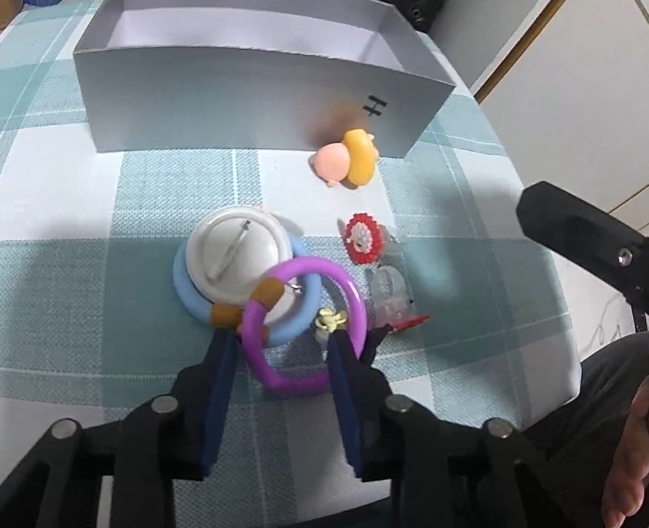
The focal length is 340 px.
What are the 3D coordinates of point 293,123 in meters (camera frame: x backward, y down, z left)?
(-0.158, -0.069, 0.014)

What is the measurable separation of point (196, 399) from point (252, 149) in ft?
0.43

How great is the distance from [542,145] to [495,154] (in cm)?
38.2

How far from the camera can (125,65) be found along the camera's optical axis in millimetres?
100

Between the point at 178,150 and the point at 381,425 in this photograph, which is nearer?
the point at 381,425

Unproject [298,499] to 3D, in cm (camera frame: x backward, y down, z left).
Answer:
(-11.1, 9.2, 0.7)

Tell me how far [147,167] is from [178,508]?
0.15 m

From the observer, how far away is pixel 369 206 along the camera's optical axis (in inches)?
7.05

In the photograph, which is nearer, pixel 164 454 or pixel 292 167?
pixel 164 454

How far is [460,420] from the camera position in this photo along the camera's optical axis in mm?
147

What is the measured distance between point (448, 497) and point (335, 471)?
8.2 cm

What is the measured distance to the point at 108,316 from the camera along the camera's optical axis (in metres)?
0.11

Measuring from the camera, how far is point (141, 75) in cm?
10.7

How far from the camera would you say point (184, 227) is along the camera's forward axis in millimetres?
140

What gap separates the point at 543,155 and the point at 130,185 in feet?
2.18

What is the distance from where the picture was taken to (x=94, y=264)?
119 mm

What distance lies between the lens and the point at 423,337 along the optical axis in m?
0.16

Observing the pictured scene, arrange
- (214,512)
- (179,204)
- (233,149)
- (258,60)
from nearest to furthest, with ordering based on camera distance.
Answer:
(214,512) < (258,60) < (179,204) < (233,149)

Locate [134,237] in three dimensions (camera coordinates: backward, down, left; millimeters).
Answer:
(-130, -11, 81)

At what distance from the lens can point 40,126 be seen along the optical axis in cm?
12.9

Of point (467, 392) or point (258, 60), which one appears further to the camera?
point (467, 392)

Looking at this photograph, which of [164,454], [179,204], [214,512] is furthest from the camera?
[179,204]

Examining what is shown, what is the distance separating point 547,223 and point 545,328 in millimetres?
144
